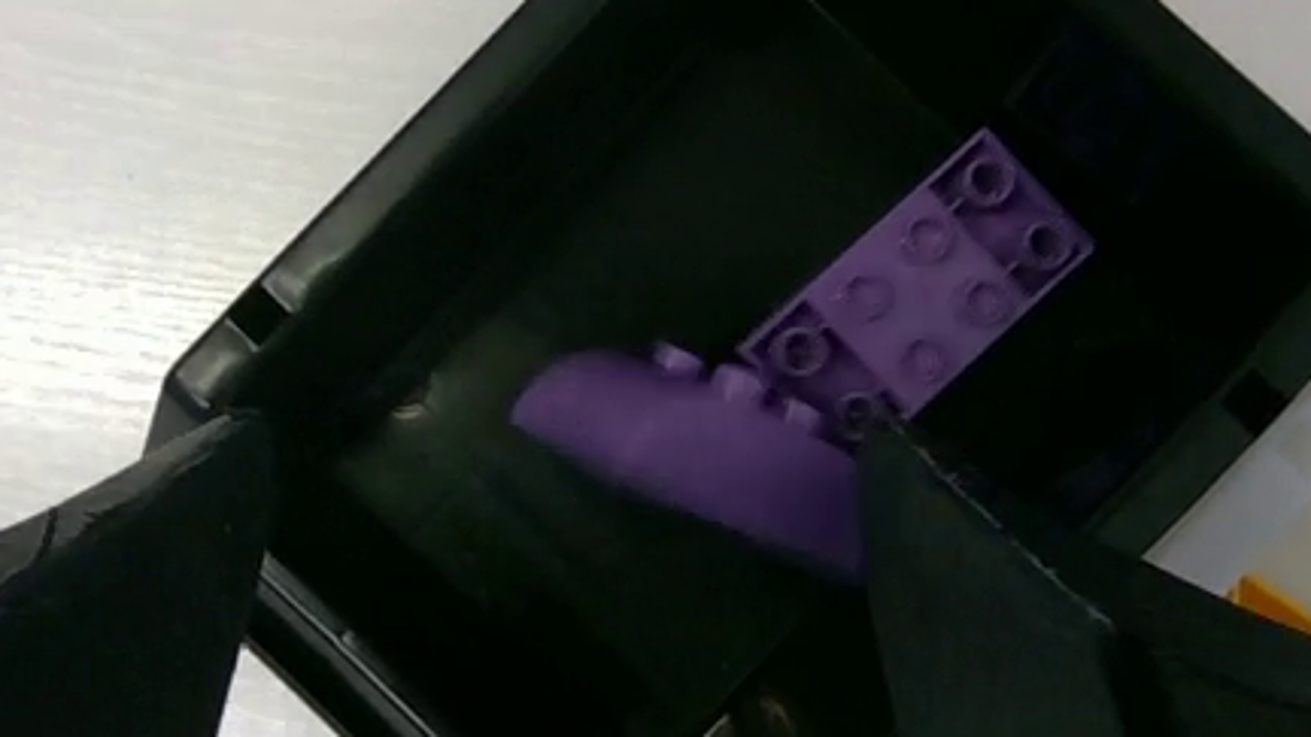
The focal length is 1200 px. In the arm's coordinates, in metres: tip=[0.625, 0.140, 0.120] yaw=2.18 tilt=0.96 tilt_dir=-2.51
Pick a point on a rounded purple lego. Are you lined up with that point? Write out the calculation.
Rounded purple lego: pixel (717, 456)
Where the gripper would land if lowered vertically: (592, 429)
Offset right in the image ~ 0.022 m
Offset up in the image ~ -0.005 m
Image right, in the arm's axes = (cos(yaw), sin(yaw)) = (cos(2.18), sin(2.18)) = (-0.572, 0.820)
Image up, in the arm's axes = (-sin(yaw), cos(yaw)) = (-0.820, -0.572)
Move = offset right * image right + offset up * image up = 0.022 * (-0.572, 0.820) + (-0.005) * (-0.820, -0.572) = (-0.008, 0.021) m
Target = tip + move = (0.625, 0.140) + (-0.008, 0.021) = (0.617, 0.161) m
Distance to move = sqrt((-0.008)**2 + 0.021**2) = 0.022 m
Lined up (within 0.02 m)? 0.022 >= 0.02, so no
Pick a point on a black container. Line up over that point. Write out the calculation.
Black container: pixel (362, 289)
Where the gripper would land if lowered vertically: (592, 429)
Offset right in the image ~ -0.033 m
Offset up in the image ~ 0.022 m
Image right, in the arm's axes = (cos(yaw), sin(yaw)) = (cos(2.18), sin(2.18)) = (-0.572, 0.820)
Image up, in the arm's axes = (-sin(yaw), cos(yaw)) = (-0.820, -0.572)
Move = offset right * image right + offset up * image up = -0.033 * (-0.572, 0.820) + 0.022 * (-0.820, -0.572) = (0.001, -0.040) m
Target = tip + move = (0.625, 0.140) + (0.001, -0.040) = (0.626, 0.100) m
Distance to move = sqrt(0.001**2 + (-0.040)**2) = 0.040 m
Lined up to begin with (within 0.02 m)? 0.040 >= 0.02, so no
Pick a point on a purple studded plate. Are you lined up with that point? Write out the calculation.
Purple studded plate: pixel (930, 289)
Where the gripper would land if lowered vertically: (592, 429)
Offset right in the image ~ 0.064 m
Offset up in the image ~ 0.026 m
Image right, in the arm's axes = (cos(yaw), sin(yaw)) = (cos(2.18), sin(2.18)) = (-0.572, 0.820)
Image up, in the arm's axes = (-sin(yaw), cos(yaw)) = (-0.820, -0.572)
Move = offset right * image right + offset up * image up = 0.064 * (-0.572, 0.820) + 0.026 * (-0.820, -0.572) = (-0.058, 0.038) m
Target = tip + move = (0.625, 0.140) + (-0.058, 0.038) = (0.567, 0.178) m
Distance to move = sqrt((-0.058)**2 + 0.038**2) = 0.069 m
Lined up (within 0.02 m)? 0.069 >= 0.02, so no
